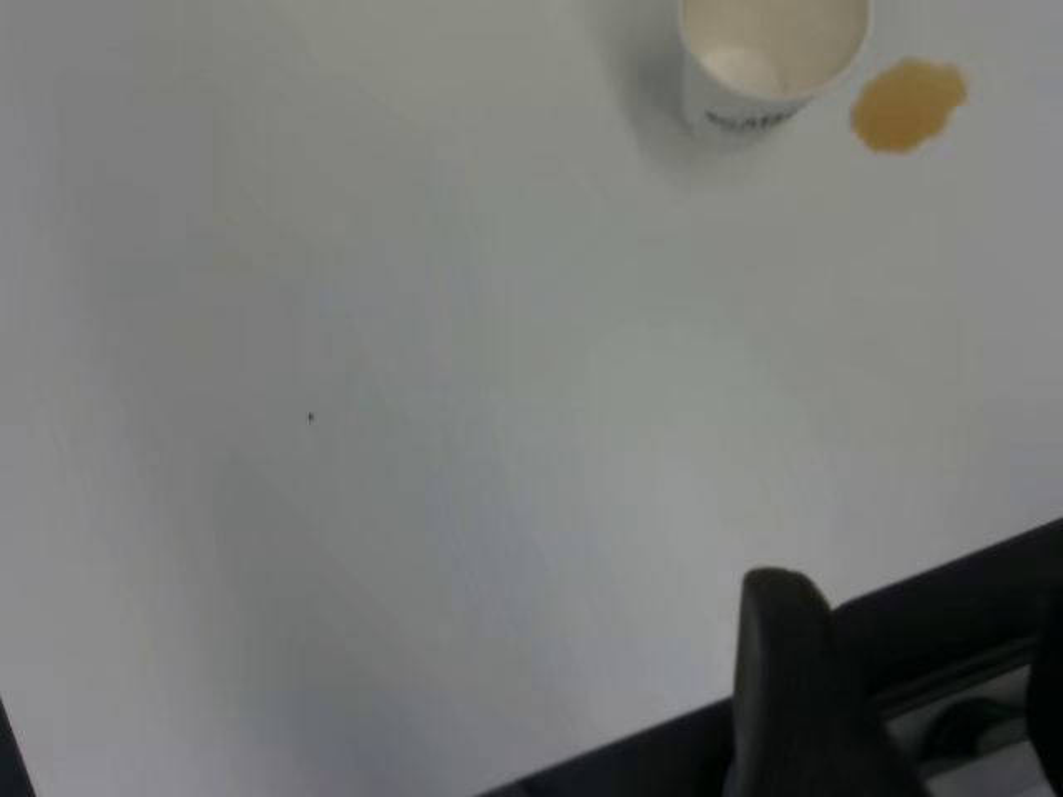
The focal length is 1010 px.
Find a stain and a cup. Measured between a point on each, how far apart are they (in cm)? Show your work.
Stain: pixel (907, 105), depth ~ 58.8 cm
Cup: pixel (768, 58), depth ~ 58.2 cm
Difference in the image plane ~ 8.5 cm
Depth difference = 58.8 - 58.2 = 0.6 cm
Distance = sqrt(difference in the image plane**2 + depth difference**2) = sqrt(8.5**2 + 0.6**2) = 8.5 cm
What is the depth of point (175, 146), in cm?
58.7
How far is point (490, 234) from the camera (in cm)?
58.1
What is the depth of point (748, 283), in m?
0.577
